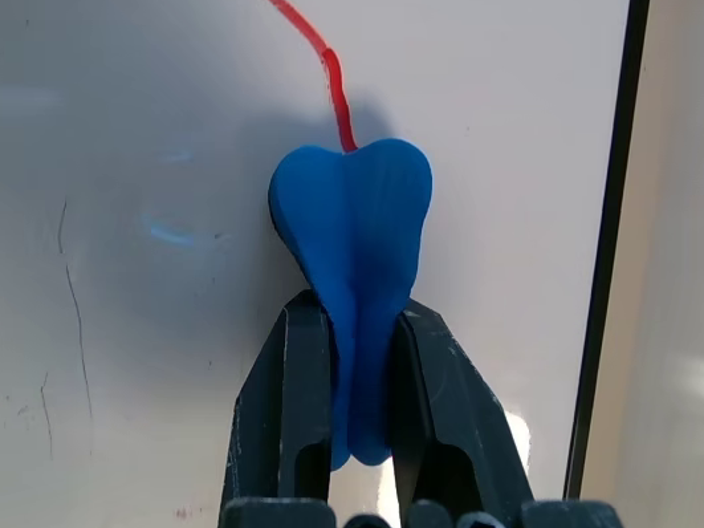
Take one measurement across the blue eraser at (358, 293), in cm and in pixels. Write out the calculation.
Actual span ≈ 6.9 cm
Opposite edges: (347, 153), (373, 464)
Span in the image = √((373 - 347)² + (464 - 153)²) = 312 px
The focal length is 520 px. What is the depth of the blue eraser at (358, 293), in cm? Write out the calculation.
Depth = focal length · actual span / span in the image = 520 · 6.9 / 312 = 11.5 cm
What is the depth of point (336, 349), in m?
0.109
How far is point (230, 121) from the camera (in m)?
0.134
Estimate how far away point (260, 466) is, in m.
0.075
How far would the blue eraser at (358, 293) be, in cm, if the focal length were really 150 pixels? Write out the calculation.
Depth = focal length · actual span / span in the image = 150 · 6.9 / 312 = 3.3 cm
